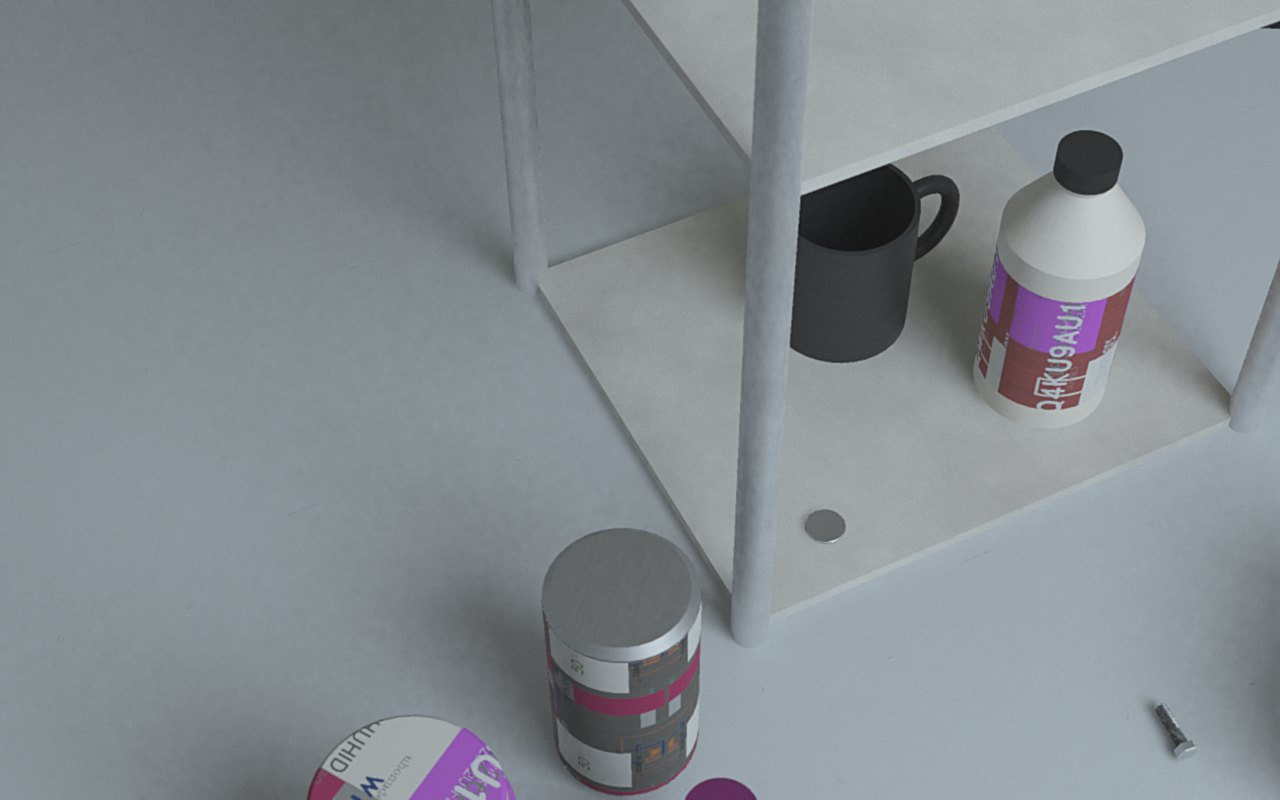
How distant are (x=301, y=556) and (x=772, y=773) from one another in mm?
257

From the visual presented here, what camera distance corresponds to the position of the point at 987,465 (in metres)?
0.991

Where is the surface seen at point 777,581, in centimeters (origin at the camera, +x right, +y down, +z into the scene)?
(6.6, 8.7, 94.8)

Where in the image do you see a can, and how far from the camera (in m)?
[623,659], 0.791 m

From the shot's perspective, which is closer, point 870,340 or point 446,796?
point 446,796

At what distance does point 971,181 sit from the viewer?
44.05 inches

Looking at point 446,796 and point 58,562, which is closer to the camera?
point 446,796

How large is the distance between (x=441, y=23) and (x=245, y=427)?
0.329 meters

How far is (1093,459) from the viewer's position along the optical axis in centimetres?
99.3

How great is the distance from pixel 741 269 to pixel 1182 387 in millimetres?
242

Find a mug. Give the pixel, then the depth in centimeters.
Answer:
[867, 284], 98.9 centimeters

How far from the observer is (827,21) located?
0.769 meters

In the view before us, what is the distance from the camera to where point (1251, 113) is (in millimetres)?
1162

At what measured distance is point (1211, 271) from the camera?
1.082 metres

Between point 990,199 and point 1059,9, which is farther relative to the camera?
point 990,199

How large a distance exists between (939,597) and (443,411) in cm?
27.3

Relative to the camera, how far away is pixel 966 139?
114.1 centimetres

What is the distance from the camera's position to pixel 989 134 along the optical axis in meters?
1.143

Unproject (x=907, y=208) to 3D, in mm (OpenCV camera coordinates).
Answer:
(138, -98, 1012)
